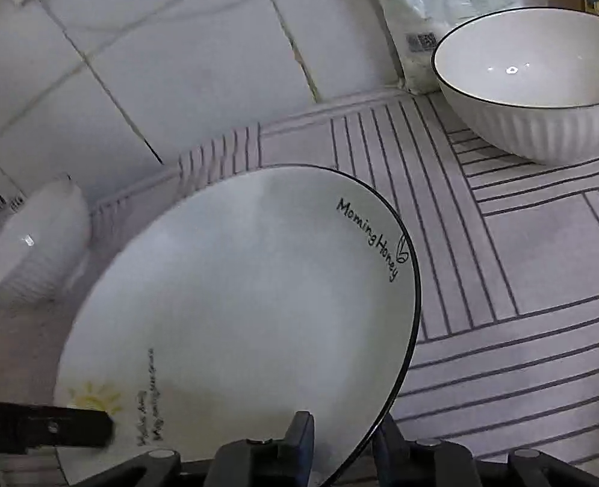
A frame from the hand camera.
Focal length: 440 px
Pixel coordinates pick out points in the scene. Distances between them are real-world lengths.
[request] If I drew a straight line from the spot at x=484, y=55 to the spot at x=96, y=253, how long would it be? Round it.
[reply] 12 in
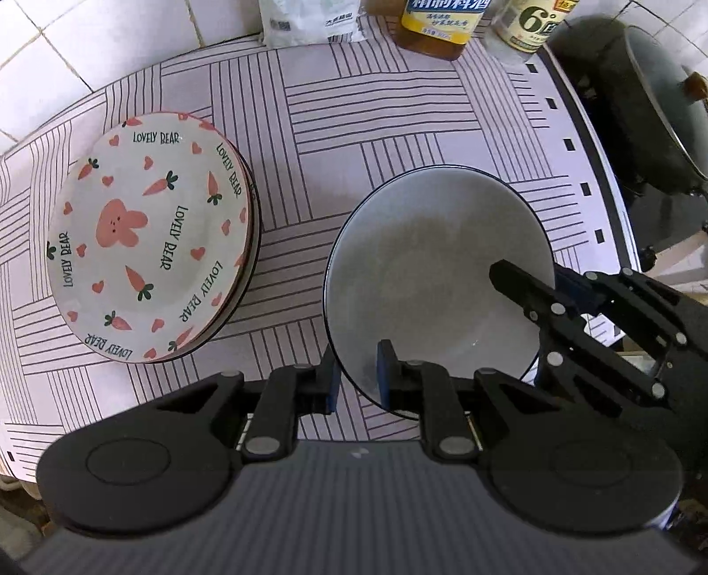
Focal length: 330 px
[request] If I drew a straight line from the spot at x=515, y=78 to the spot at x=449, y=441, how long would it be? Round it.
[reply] 16 in
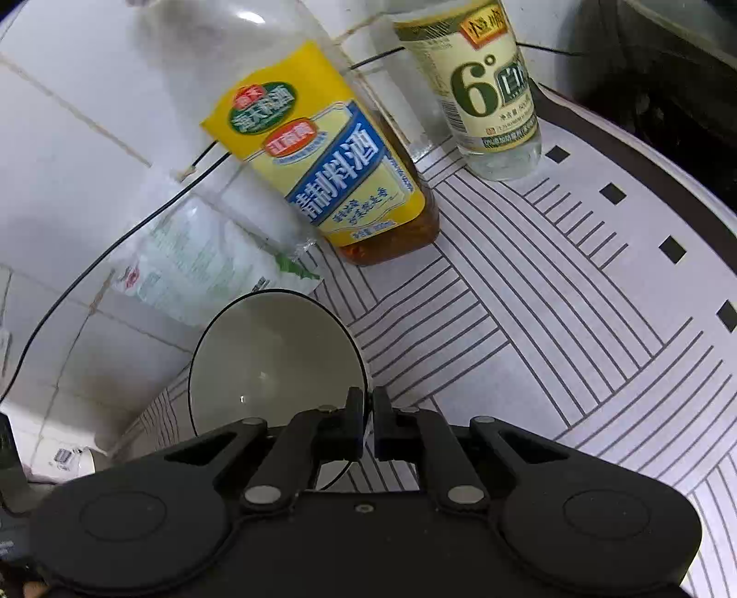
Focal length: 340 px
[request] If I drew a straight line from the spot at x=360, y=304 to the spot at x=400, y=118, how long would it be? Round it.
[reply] 6 in
